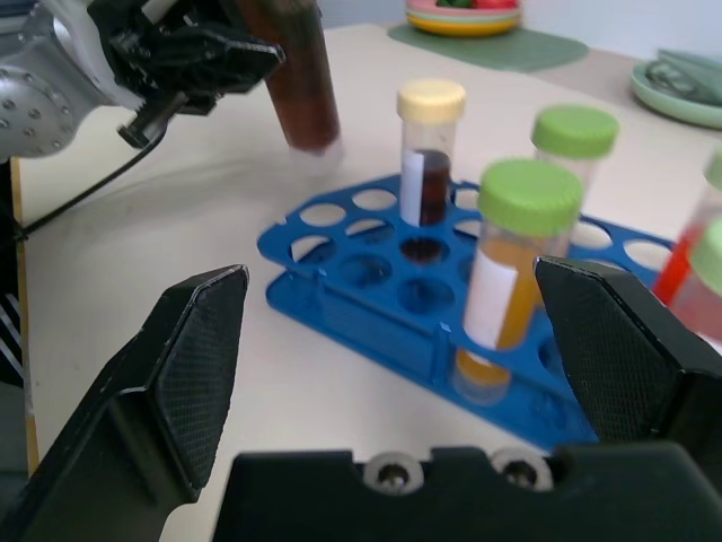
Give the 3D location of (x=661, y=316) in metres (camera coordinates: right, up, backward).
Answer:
(0.047, -0.007, -0.069)

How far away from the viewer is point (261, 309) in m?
0.269

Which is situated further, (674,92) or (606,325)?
(674,92)

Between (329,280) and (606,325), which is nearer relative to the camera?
(606,325)

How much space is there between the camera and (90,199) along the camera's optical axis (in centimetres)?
36.9

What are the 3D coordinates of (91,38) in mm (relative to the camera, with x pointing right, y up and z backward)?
(-121, 104, -199)

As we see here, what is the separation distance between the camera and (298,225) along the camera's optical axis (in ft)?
0.862

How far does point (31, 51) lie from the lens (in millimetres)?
228

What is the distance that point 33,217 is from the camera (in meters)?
0.352

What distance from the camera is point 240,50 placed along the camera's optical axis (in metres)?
0.164

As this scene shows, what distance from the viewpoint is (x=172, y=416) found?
0.063 m

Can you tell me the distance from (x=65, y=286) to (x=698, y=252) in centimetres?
33.3

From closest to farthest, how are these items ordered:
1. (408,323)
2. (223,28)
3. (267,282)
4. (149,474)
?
(149,474), (223,28), (408,323), (267,282)

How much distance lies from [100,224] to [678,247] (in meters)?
0.371

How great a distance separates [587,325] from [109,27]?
0.726 ft

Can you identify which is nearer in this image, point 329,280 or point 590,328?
point 590,328

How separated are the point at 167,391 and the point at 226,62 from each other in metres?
0.145

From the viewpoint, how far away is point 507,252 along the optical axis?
15.7 cm

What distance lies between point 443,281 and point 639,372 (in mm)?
154

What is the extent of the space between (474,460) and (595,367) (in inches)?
1.68

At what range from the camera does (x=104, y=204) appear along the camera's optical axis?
1.188 feet

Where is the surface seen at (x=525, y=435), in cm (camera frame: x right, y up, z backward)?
(7.5, -7.5, -20.0)

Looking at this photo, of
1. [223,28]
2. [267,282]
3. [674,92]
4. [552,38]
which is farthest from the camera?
[552,38]
